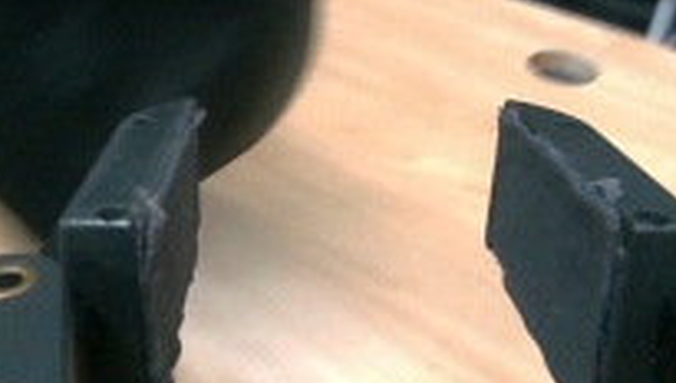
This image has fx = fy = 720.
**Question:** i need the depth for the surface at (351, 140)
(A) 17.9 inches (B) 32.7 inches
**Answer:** A

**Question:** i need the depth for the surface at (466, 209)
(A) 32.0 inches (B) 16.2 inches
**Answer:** B

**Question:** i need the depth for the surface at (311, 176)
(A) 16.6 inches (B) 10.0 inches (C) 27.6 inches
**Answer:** A

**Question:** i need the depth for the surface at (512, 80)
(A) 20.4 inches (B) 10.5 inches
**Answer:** A

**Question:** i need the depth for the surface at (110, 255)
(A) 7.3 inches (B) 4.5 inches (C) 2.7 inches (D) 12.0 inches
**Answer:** C

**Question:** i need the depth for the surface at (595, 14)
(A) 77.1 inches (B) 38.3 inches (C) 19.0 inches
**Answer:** A

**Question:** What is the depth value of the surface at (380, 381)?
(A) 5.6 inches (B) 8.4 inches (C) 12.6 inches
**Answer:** C

